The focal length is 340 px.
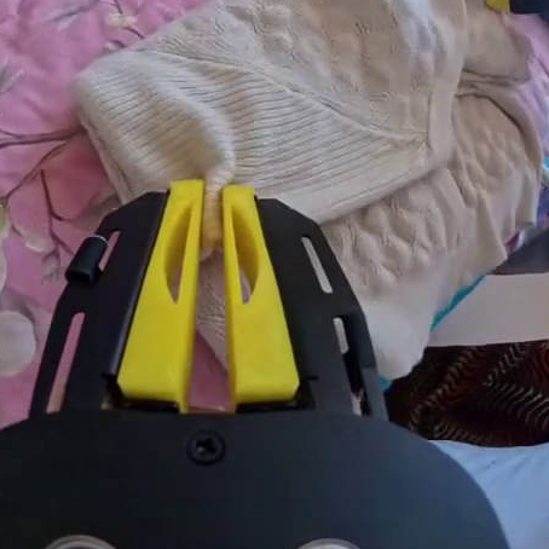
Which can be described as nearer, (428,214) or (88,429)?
(88,429)

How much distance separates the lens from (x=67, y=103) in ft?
0.718

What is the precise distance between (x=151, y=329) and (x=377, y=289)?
0.777 ft

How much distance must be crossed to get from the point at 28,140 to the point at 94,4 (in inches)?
7.25

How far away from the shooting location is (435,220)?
0.300m

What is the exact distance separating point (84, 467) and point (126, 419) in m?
0.011

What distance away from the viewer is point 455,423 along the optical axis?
0.527m

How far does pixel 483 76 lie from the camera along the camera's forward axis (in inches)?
12.90

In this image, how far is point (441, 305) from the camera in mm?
347

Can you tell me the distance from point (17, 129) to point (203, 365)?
238 millimetres

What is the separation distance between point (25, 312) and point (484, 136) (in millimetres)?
479

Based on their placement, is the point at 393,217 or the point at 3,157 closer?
the point at 3,157

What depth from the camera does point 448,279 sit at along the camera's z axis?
0.329 metres

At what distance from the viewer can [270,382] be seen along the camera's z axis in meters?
0.071

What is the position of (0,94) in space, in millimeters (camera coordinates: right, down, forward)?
(-243, -145, 205)

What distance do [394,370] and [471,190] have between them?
0.647ft

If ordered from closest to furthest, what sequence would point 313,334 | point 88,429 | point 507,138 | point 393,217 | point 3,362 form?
point 88,429 < point 313,334 < point 3,362 < point 393,217 < point 507,138

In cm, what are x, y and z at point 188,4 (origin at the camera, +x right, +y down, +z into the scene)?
(-8.6, -28.2, 27.2)

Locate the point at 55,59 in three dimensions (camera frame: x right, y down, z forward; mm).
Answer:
(-202, -188, 223)

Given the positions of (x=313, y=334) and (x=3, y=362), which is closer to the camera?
(x=313, y=334)

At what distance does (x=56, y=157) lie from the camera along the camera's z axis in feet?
0.702

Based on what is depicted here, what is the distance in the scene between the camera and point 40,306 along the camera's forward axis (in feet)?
0.657

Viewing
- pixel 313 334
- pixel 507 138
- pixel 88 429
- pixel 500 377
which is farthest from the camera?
pixel 500 377
